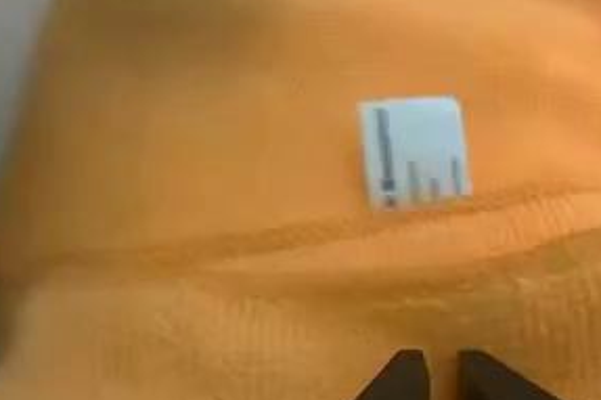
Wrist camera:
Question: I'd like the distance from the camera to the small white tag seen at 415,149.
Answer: About 13.3 centimeters.

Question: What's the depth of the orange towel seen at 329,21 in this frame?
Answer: About 15.9 centimeters.

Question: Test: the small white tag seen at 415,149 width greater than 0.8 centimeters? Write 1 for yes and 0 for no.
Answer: 1

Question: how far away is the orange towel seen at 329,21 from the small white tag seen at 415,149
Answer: About 4.6 centimeters.

